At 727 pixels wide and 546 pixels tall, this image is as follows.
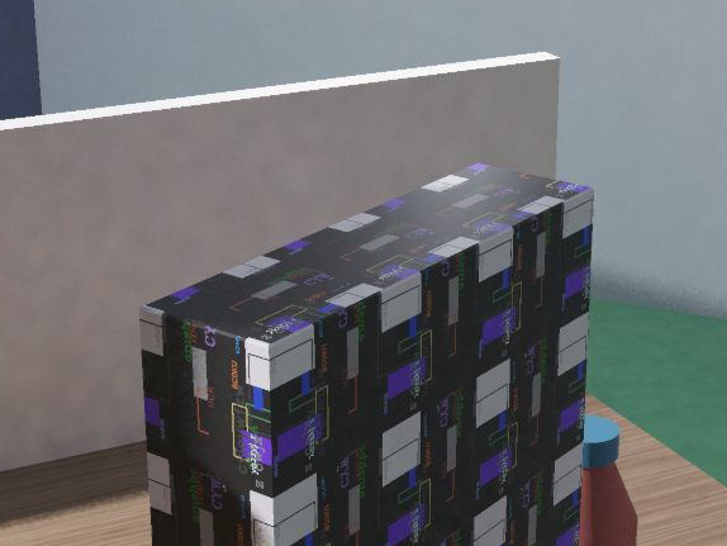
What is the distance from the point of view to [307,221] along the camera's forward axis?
1.155m

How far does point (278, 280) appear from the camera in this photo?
1.916ft

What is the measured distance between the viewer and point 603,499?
813 mm

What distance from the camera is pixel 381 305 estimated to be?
1.890 ft

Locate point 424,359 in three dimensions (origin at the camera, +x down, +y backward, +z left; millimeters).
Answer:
(30, -604, -21)

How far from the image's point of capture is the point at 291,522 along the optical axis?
56.1 cm

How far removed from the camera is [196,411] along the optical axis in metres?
0.560

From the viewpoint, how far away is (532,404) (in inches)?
26.53

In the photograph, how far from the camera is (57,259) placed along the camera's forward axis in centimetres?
108.4

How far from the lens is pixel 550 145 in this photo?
4.010 feet
